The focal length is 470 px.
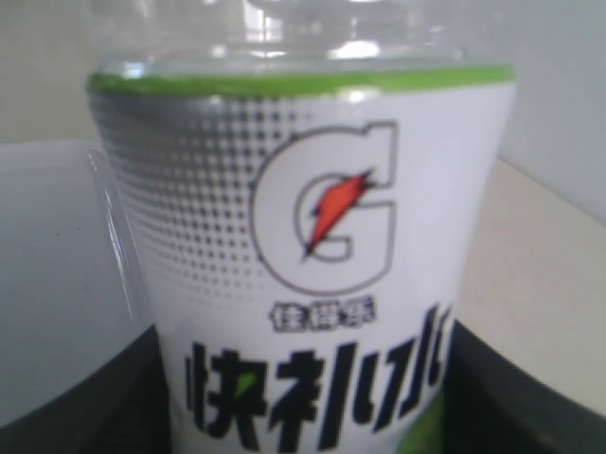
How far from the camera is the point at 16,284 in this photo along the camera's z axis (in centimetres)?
21.9

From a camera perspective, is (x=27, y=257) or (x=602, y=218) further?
(x=602, y=218)

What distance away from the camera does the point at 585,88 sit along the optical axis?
1.086 ft

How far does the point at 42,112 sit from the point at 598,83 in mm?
398

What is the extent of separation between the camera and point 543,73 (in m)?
0.353

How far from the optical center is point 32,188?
27.6cm

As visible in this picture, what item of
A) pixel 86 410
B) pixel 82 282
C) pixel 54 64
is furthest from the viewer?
pixel 54 64

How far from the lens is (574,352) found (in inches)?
9.66

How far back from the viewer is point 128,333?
0.208 metres

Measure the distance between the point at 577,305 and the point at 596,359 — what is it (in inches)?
1.56

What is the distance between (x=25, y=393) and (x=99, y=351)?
0.030 metres

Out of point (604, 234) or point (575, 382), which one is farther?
point (604, 234)

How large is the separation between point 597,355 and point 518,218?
0.119 m

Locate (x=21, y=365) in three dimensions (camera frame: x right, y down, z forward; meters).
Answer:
(-0.111, 0.062, 0.187)

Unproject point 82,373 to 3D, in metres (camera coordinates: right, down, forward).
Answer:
(-0.088, 0.066, 0.189)

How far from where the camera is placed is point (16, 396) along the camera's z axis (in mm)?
177

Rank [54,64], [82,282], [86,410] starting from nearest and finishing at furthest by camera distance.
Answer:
[86,410]
[82,282]
[54,64]

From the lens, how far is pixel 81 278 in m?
0.229

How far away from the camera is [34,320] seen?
0.673ft

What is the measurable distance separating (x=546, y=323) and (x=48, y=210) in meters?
0.284

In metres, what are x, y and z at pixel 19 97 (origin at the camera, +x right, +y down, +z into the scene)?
(-0.217, -0.086, 0.362)

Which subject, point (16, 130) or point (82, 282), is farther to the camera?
point (16, 130)
